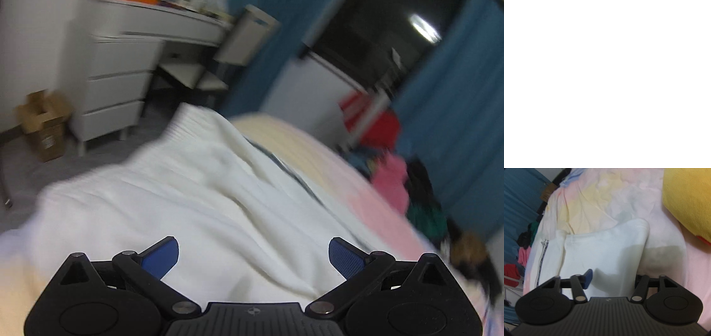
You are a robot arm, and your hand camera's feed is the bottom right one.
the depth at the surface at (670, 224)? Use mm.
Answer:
I'd say 137 millimeters.
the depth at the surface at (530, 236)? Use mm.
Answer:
I'd say 930 millimeters.
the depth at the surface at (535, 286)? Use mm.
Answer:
I'd say 297 millimeters.
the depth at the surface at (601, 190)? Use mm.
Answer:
I'd say 287 millimeters.
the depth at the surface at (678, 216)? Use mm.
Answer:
I'd say 103 millimeters.
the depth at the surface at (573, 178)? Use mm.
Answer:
I'd say 532 millimeters.
